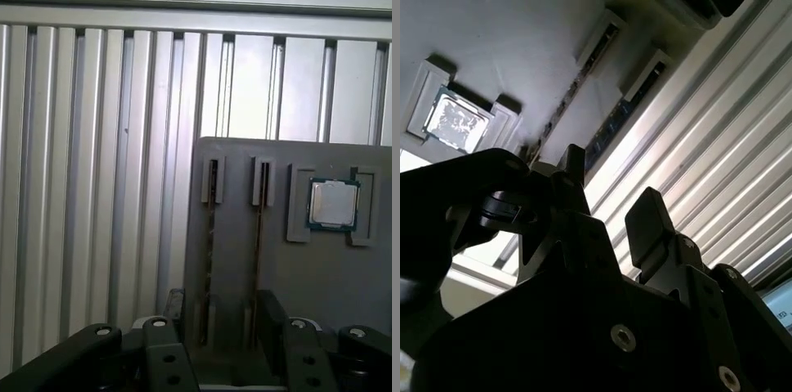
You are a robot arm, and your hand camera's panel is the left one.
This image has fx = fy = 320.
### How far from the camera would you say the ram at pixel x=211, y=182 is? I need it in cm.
The ram at pixel x=211, y=182 sits about 23.4 cm away.

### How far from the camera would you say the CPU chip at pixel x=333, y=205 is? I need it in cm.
The CPU chip at pixel x=333, y=205 sits about 22.9 cm away.

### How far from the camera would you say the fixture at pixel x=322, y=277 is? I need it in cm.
The fixture at pixel x=322, y=277 sits about 24.4 cm away.

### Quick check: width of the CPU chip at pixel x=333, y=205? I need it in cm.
Approximately 3.4 cm.

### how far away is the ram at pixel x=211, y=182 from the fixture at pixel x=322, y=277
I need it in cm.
The distance is about 11.1 cm.

